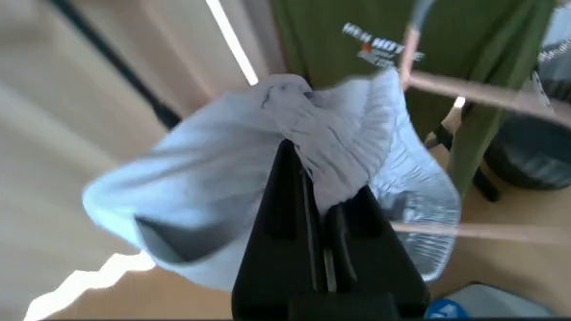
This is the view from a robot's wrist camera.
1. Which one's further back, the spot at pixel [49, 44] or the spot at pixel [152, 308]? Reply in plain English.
Looks like the spot at pixel [152, 308].
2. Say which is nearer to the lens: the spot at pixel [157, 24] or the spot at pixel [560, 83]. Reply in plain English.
The nearer one is the spot at pixel [157, 24].
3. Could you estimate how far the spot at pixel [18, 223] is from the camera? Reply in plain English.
Around 789 mm.
